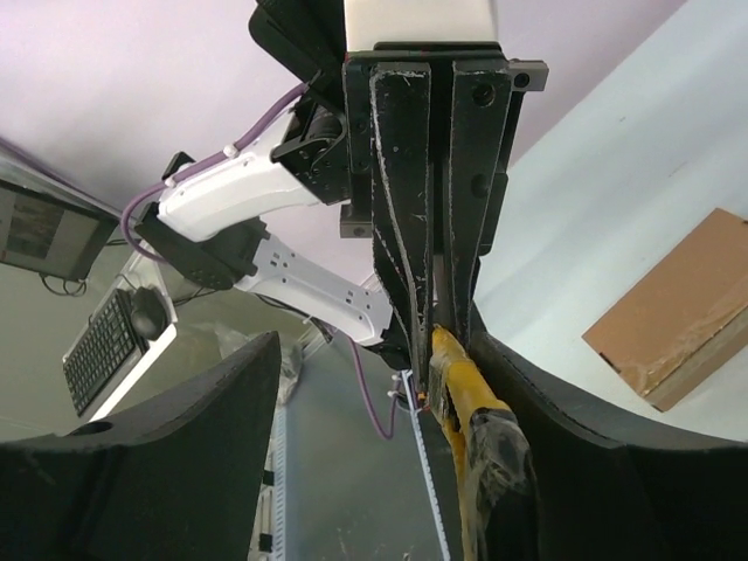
What's the range from the camera to the box at (x=679, y=324)?
A: 20.1 centimeters
B: 41.6 centimeters
C: 86.4 centimeters
D: 179.2 centimeters
B
Is the box at (x=679, y=324) left or right of the robot hand?
A: right
B: left
A
